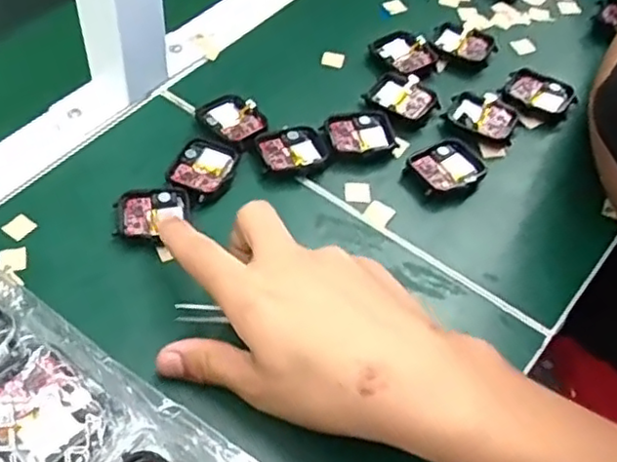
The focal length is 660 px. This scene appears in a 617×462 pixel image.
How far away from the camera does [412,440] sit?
27.6 cm

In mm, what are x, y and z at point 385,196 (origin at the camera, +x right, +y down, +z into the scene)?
(47, -21, 429)

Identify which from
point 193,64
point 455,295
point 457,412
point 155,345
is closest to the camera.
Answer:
point 457,412

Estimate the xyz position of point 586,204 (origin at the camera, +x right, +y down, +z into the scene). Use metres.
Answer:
(0.174, -0.016, 0.449)

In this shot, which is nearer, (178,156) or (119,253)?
(119,253)

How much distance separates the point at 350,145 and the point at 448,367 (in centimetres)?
20.2

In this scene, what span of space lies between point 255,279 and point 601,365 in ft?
1.716

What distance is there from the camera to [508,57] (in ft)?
1.723

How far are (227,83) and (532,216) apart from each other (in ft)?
0.740

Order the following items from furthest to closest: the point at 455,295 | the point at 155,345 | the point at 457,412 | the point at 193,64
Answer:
the point at 193,64 > the point at 455,295 > the point at 155,345 > the point at 457,412

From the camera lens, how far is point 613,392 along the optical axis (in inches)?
28.13

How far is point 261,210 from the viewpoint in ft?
1.143

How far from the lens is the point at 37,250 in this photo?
373 mm

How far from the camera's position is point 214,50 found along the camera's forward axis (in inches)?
19.75

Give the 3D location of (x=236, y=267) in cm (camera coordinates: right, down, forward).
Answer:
(-3.5, 1.8, 32.1)

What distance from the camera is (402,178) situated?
1.430 ft

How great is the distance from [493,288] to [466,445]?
0.467ft

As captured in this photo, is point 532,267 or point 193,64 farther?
point 193,64

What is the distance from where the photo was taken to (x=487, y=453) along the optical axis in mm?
271

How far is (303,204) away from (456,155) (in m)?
0.106

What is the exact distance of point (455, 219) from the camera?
42.7 centimetres

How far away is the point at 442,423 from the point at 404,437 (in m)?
0.018

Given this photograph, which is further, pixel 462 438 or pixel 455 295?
pixel 455 295
